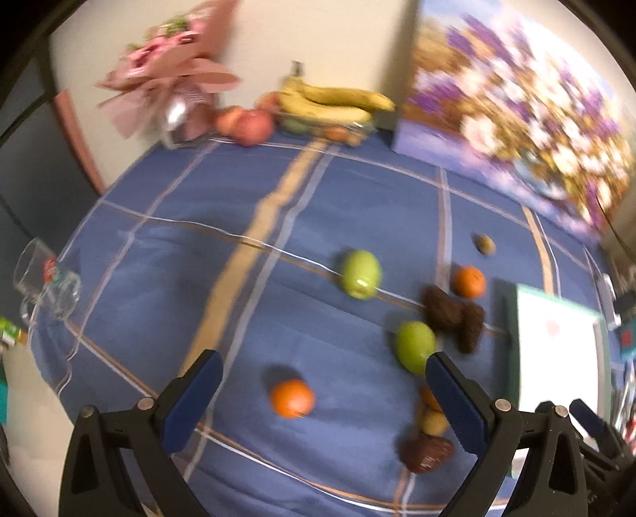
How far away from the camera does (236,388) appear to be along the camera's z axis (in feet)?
0.648

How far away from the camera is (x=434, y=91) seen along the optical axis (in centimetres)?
28.3

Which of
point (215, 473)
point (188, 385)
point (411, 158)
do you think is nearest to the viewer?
point (188, 385)

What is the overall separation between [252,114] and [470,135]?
38.9 cm

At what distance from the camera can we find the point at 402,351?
201 millimetres

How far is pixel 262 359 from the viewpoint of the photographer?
0.699 feet

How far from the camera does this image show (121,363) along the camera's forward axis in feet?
0.632

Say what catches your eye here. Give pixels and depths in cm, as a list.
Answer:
- blue worktop [159, 255]: 26.5 cm

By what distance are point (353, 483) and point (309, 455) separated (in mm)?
49

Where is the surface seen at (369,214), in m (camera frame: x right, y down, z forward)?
(0.061, -0.084, 0.303)

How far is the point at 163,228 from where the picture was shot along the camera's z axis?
28.6cm

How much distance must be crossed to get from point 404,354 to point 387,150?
362 millimetres

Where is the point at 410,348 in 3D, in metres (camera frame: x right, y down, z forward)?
(0.077, 0.059, 0.196)

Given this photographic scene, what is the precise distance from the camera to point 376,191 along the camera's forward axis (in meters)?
0.326

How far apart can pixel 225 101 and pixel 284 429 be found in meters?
0.664

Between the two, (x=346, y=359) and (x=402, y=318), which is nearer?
(x=346, y=359)

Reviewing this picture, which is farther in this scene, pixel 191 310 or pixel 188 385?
pixel 191 310

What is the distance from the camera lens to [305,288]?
0.250 metres
